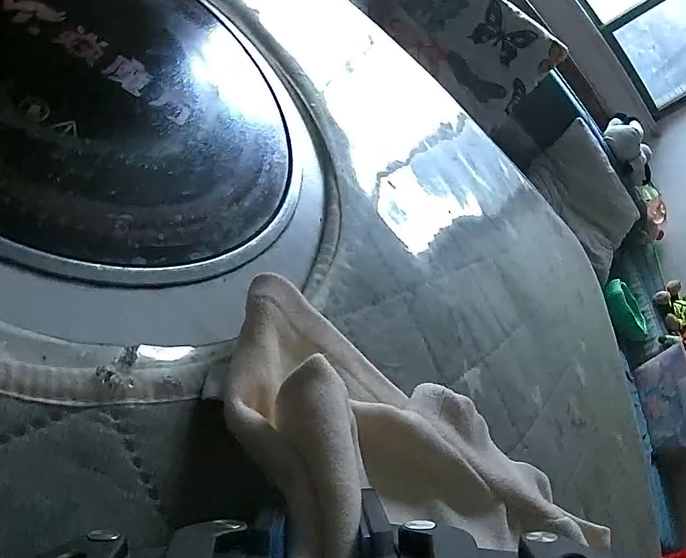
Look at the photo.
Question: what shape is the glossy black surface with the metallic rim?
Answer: round

Question: Let me check the distance from the round inset disc @ x=55, y=116 to the cloth @ x=318, y=438. (Unit: cm)
Answer: Approximately 15.2 cm.

Question: Which lies at the greater depth: the round inset disc @ x=55, y=116 or the cloth @ x=318, y=438?
Answer: The more distant is the round inset disc.

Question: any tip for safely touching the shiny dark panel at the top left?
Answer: check it's cool first

Question: I want to know how far the table @ x=468, y=302 is from the spot at pixel x=336, y=191. (Unit: cm)
Answer: I'd say 11.4 cm.

Question: The spot at pixel x=576, y=116 vs the spot at pixel x=439, y=370: how much deeper into the scene is the first in cm?
Answer: Looks like 175.6 cm.

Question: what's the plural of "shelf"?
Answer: shelves

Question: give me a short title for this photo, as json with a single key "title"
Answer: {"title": "gripper holding a cream cloth over a covered table"}

